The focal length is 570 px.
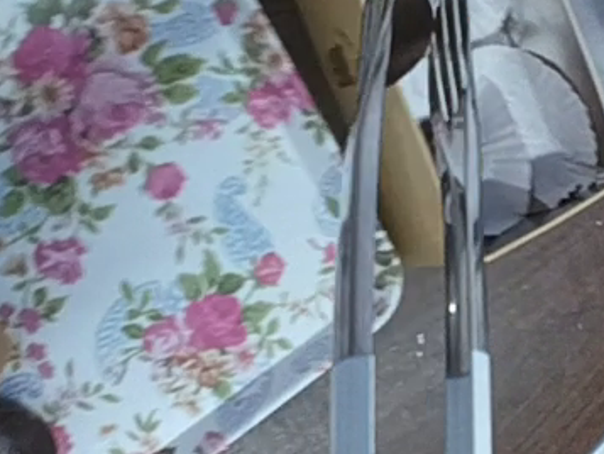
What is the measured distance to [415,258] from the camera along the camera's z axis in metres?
0.242

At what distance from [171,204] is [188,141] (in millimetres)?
25

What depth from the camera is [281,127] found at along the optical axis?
0.774 feet

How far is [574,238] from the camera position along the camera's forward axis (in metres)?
0.295

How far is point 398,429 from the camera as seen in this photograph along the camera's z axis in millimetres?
245

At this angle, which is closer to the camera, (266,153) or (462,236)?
(462,236)

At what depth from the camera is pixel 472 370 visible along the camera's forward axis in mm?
83

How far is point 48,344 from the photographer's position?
195 mm

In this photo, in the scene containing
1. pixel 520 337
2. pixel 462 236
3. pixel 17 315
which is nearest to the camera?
pixel 462 236

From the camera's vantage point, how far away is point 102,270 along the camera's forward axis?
205 millimetres

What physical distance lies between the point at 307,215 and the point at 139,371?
92 mm

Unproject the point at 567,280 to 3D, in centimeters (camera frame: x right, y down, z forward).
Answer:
(14.7, 2.9, 29.0)

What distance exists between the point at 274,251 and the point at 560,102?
0.166 meters

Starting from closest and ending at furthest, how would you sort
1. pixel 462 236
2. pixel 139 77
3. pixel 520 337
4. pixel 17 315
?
pixel 462 236 < pixel 17 315 < pixel 139 77 < pixel 520 337

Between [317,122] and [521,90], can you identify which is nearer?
[317,122]

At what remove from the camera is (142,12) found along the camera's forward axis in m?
0.218

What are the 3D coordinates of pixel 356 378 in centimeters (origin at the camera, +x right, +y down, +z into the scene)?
(0.8, 2.3, 8.5)

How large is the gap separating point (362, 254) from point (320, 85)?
169mm

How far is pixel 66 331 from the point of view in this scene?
0.198 meters

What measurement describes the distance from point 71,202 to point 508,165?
191 mm

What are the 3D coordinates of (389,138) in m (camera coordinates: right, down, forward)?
(0.034, -0.035, 0.221)

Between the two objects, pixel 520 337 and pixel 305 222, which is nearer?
pixel 305 222

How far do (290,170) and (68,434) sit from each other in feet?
0.449
